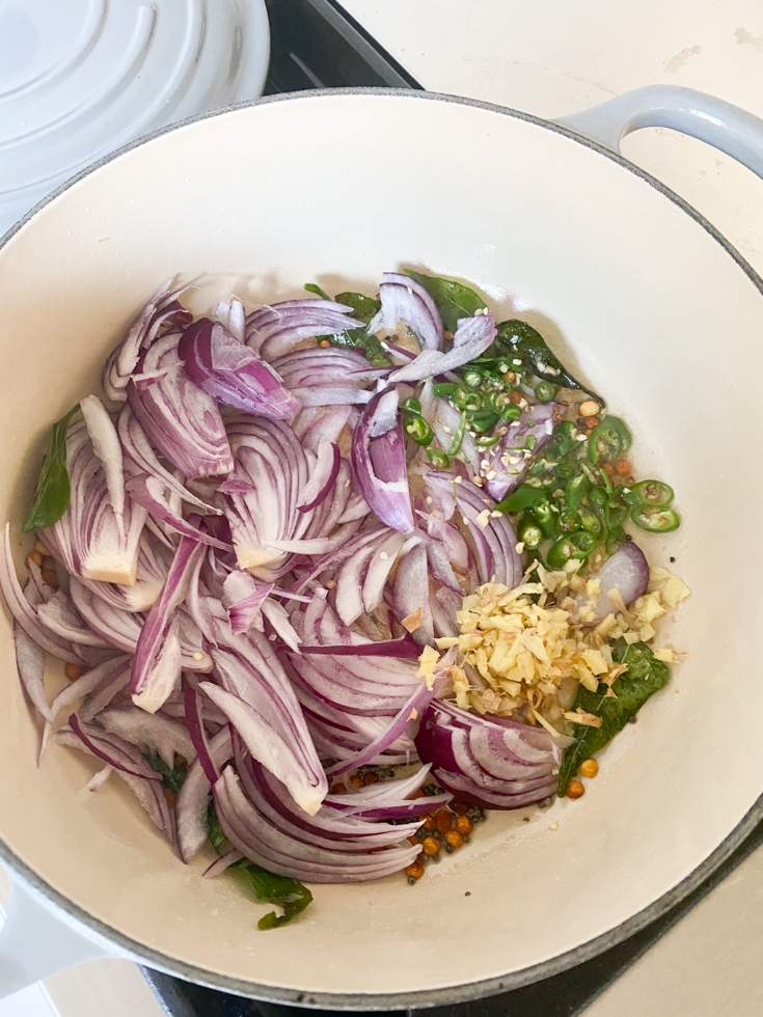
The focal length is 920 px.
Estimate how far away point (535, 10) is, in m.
0.332
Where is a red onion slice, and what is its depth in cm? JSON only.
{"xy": [163, 634], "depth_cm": 27.2}
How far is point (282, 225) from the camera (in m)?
0.308
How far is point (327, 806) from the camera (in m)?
0.267
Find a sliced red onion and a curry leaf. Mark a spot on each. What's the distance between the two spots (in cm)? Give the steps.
Sliced red onion: at (295, 850), depth ≈ 26.1 cm
Curry leaf: at (612, 707), depth ≈ 28.3 cm
Difference in the image plane ≈ 10.2 cm
Depth difference = 28.3 - 26.1 = 2.2 cm
Straight-line distance = sqrt(difference in the image plane^2 + depth difference^2) = sqrt(10.2^2 + 2.2^2) = 10.4 cm
